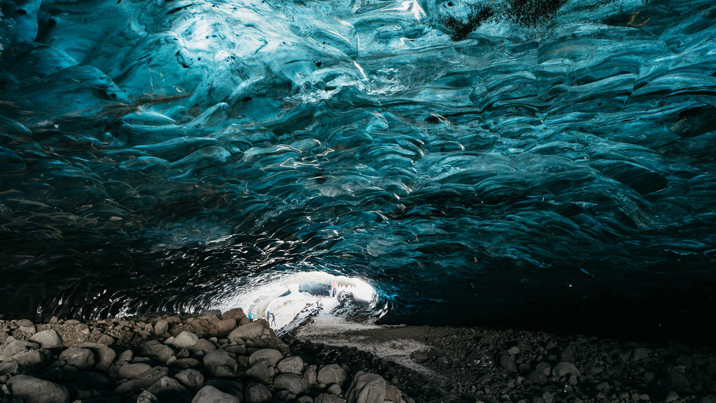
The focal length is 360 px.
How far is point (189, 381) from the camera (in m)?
4.160
